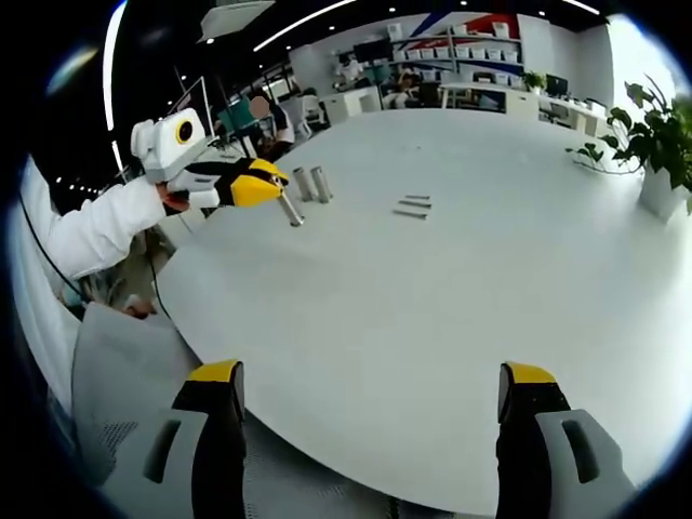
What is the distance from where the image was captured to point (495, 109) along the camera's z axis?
3.190m

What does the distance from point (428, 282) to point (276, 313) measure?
0.175 meters

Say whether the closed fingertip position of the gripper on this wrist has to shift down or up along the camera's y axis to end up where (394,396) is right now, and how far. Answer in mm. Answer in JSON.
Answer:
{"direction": "down", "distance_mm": 45}

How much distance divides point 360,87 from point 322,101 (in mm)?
1080

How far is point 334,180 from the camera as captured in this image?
45.8 centimetres

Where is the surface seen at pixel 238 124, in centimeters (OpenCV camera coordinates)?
(-103.7, -118.4, 148.1)

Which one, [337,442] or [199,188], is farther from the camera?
[199,188]

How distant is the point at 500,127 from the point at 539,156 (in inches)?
10.38

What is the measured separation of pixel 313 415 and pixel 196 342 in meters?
0.207

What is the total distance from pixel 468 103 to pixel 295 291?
4913 millimetres

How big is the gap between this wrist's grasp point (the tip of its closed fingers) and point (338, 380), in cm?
7.3

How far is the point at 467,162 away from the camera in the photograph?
0.398 meters

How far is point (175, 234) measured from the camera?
1.547 meters

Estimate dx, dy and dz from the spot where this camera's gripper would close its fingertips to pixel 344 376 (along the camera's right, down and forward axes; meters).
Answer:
(-0.018, 0.037, 0.058)

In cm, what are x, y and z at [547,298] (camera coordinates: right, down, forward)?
(19.3, 3.6, 17.6)

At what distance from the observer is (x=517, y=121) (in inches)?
23.52

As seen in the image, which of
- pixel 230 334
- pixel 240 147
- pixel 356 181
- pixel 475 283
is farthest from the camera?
pixel 240 147

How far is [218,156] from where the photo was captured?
0.693 ft

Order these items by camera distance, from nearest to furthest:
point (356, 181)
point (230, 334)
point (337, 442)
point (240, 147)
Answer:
point (337, 442)
point (230, 334)
point (356, 181)
point (240, 147)

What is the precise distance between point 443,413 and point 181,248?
64.3 centimetres

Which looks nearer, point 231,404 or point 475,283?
point 231,404

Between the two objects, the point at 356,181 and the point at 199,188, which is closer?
the point at 199,188

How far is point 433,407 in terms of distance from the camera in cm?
14.8

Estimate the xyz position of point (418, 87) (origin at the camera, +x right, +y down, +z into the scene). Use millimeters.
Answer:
(1142, -3447, 3373)

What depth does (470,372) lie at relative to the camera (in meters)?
0.158

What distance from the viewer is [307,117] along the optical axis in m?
3.061

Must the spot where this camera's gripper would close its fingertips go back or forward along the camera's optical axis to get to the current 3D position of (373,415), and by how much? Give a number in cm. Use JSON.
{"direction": "forward", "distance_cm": 2.9}
